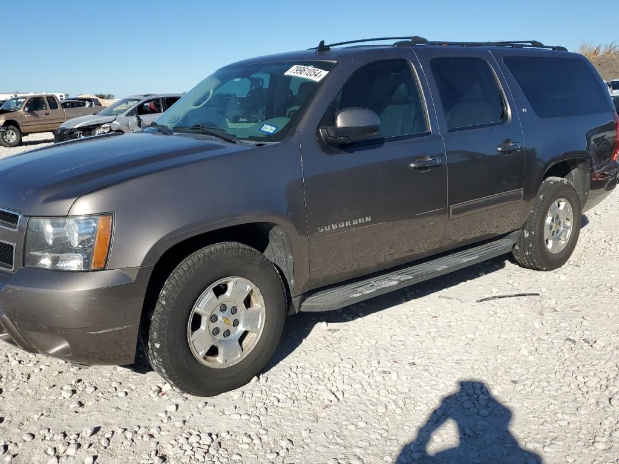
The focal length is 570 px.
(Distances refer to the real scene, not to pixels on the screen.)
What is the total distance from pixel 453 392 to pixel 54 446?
2.21m

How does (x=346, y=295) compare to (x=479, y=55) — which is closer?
(x=346, y=295)

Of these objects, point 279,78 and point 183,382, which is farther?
point 279,78

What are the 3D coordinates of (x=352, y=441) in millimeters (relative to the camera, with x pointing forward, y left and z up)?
(2939, -218, -1069)

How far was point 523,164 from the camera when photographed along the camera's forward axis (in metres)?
4.79

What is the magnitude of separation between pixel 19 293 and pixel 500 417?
8.58 feet

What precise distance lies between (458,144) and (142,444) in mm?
2955

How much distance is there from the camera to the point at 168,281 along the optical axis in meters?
3.02

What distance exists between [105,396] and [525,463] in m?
2.31

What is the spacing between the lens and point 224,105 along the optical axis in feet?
13.5

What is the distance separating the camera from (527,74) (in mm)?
5069

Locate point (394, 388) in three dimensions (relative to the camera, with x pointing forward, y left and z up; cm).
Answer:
(345, -51, -93)

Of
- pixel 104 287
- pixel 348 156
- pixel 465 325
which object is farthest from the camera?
pixel 465 325

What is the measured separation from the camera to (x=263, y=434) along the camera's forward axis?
3.00m

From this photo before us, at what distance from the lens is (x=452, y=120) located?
4.32 m

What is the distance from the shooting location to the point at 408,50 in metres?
4.23

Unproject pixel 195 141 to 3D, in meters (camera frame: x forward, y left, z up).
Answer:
(3.56, 0.72, 0.57)

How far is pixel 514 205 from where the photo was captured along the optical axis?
4.84 metres

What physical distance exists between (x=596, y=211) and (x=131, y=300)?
7.11 metres

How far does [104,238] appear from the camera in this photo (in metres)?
2.81

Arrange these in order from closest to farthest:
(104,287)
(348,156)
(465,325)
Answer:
(104,287)
(348,156)
(465,325)

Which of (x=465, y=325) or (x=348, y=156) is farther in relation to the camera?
(x=465, y=325)

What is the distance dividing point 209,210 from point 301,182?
63cm
